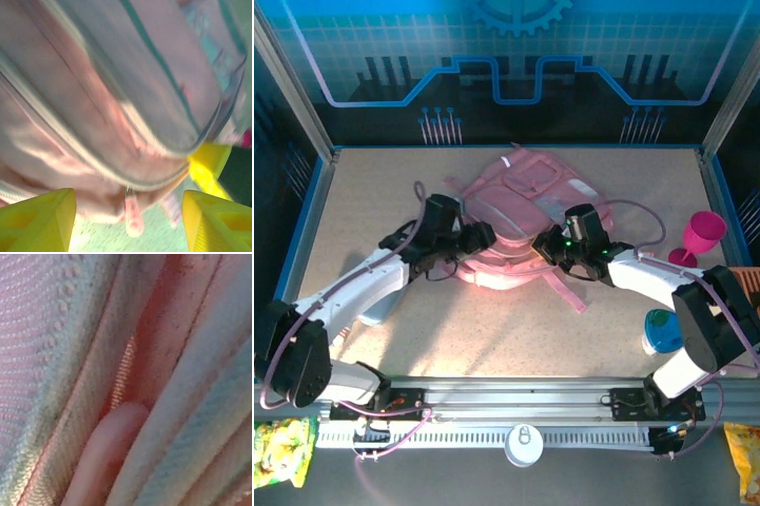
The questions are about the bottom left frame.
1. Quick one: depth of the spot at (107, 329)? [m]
approximately 0.08 m
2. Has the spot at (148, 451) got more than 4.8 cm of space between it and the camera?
yes
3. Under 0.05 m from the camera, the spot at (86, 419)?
no
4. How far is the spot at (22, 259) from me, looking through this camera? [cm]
approximately 9 cm
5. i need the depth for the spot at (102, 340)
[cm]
approximately 8 cm
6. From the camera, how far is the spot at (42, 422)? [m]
approximately 0.08 m
